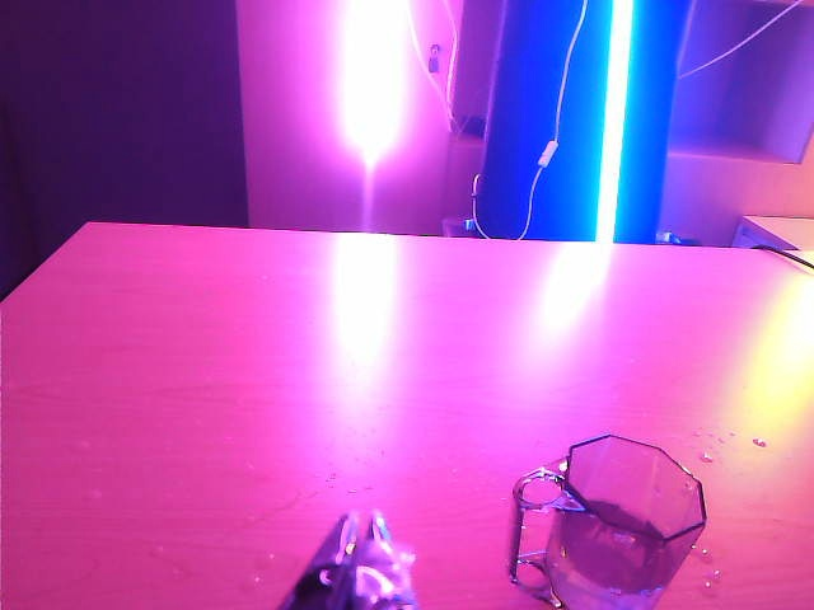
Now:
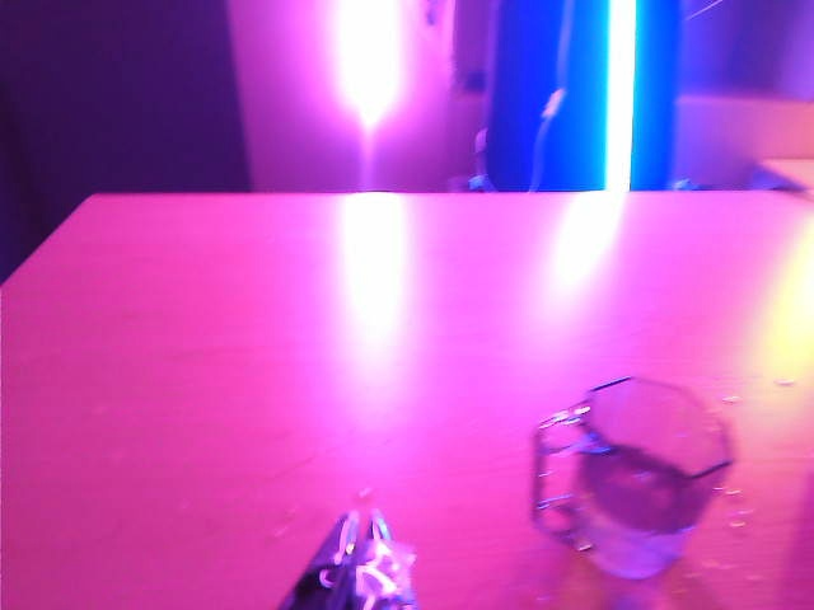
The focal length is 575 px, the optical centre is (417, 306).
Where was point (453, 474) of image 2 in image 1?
[433, 523]
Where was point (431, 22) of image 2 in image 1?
[434, 70]
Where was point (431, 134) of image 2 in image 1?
[428, 176]
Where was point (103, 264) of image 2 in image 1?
[97, 294]
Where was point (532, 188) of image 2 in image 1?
[523, 236]
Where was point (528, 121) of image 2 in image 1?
[523, 169]
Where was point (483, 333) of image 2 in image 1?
[469, 380]
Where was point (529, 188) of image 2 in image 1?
[521, 235]
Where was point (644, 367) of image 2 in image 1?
[625, 421]
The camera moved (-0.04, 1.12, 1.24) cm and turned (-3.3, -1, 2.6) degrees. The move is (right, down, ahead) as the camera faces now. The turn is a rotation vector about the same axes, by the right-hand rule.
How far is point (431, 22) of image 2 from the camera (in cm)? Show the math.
Same point in image 1: (434, 70)
Lens distortion: small
With the camera's turn undone = (434, 70) rotated by (3.3, 1, -2.6) degrees = (433, 29)
Parallax in y = 29 - 22 = 7 px, too small to triangulate
Estimated depth ≈ 132.3 cm
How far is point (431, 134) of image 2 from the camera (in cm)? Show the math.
Same point in image 1: (428, 176)
Lens distortion: small
With the camera's turn undone = (428, 176) rotated by (3.3, 1, -2.6) degrees = (432, 140)
Parallax in y = 140 - 134 = 6 px, too small to triangulate
Estimated depth ≈ 144.6 cm
